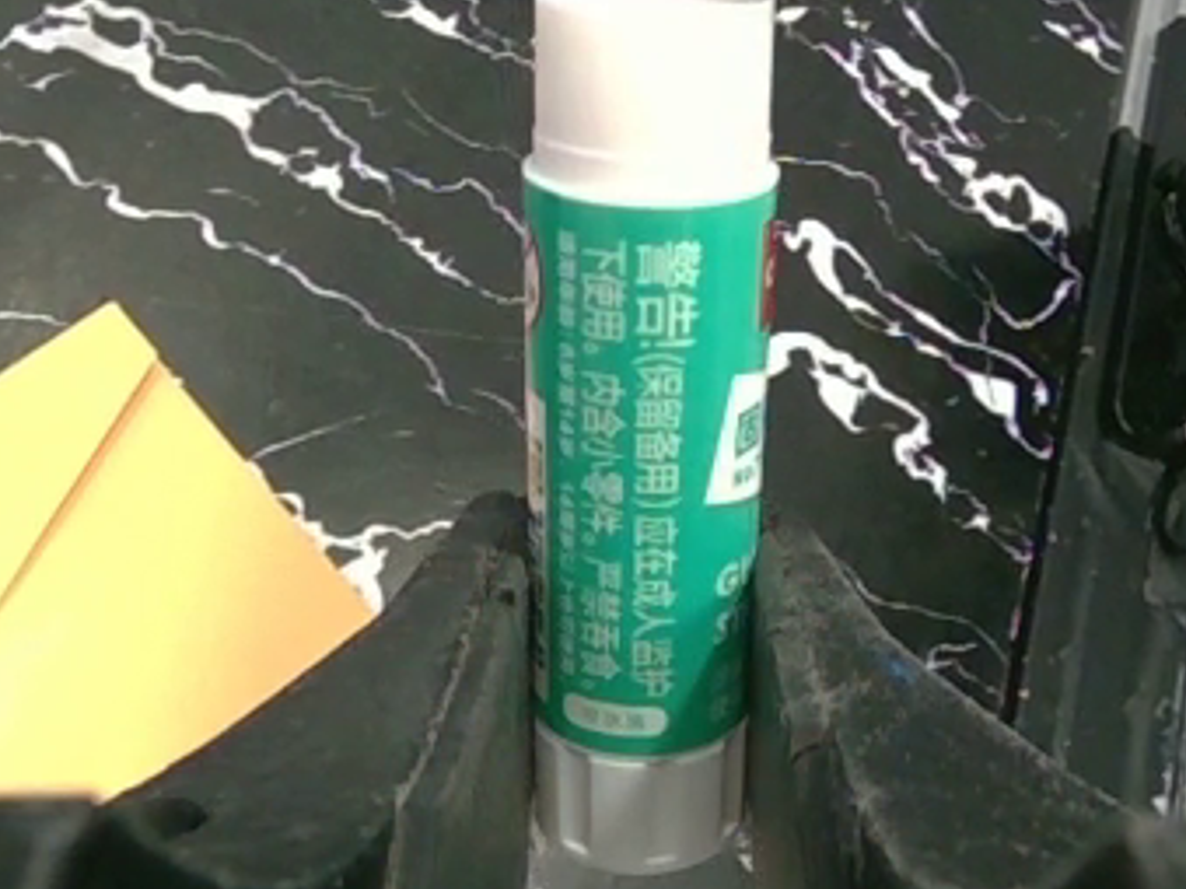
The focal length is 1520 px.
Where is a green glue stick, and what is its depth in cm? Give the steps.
Position in the image: (645, 404)
Endpoints: (533, 425), (764, 425)
Apparent size = 764 − 533 = 231 px
Physical size ≈ 1.8 cm
Depth = focal length × physical size / apparent size = 1520 × 1.8 / 231 = 11.8 cm
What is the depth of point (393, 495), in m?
0.38
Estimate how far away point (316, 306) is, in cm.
39.3
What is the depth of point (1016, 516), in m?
0.48
